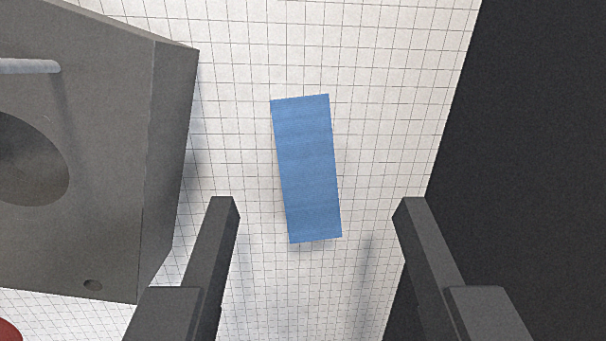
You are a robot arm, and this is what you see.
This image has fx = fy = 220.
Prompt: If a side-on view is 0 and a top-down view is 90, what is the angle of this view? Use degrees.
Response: 65°

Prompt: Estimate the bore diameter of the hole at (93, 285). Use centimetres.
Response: 1.1 centimeters

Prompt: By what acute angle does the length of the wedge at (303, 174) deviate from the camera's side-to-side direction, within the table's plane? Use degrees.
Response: 84°

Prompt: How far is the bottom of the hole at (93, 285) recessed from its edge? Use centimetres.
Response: 0.4 centimeters

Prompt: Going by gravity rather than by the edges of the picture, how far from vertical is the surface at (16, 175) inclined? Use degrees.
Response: 0°

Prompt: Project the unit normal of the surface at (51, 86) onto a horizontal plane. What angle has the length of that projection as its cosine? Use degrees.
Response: 90°

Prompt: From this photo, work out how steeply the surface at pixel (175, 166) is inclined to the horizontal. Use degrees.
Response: 90°

